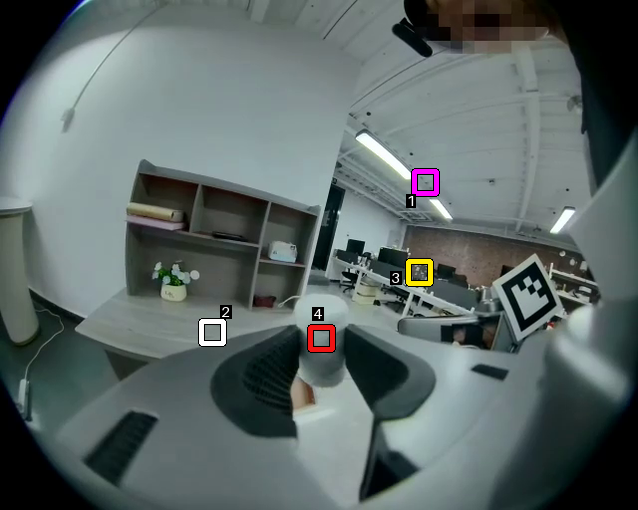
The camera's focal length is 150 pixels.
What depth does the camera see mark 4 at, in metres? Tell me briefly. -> Mark 4 sits about 0.09 m away.
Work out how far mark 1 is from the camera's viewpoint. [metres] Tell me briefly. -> It's 2.61 m away.
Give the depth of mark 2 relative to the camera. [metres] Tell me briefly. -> Roughly 0.45 m from the viewpoint.
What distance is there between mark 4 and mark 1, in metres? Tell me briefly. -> 3.70 m
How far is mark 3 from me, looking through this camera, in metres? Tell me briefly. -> It's 2.26 m away.
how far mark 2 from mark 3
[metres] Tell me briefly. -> Roughly 2.74 m in a straight line.
